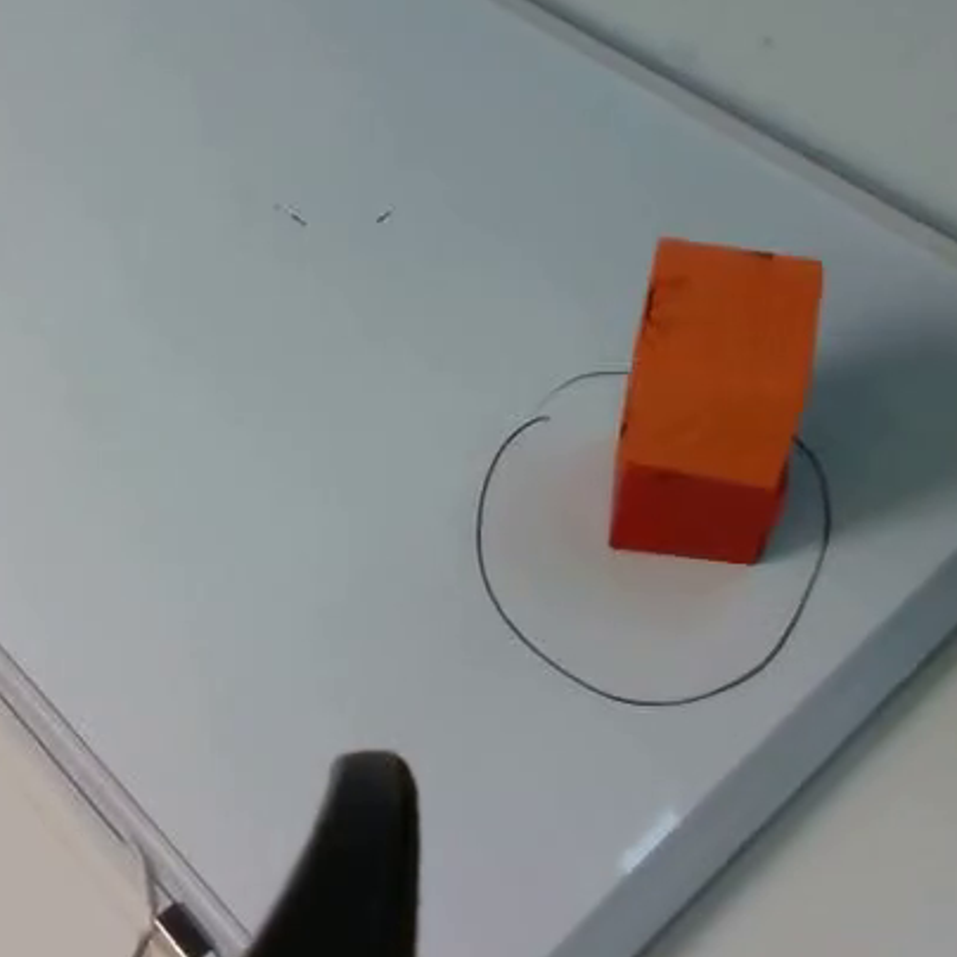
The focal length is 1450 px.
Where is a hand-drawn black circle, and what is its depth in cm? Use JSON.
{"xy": [541, 418], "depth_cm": 52.9}
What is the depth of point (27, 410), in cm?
55.2
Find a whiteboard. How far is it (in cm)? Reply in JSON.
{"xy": [171, 247], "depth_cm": 59.9}
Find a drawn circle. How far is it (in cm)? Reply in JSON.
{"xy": [650, 631], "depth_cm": 47.4}
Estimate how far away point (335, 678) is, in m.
0.472
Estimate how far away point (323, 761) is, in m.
0.454
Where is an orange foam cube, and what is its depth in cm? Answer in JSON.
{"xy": [718, 382], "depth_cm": 41.5}
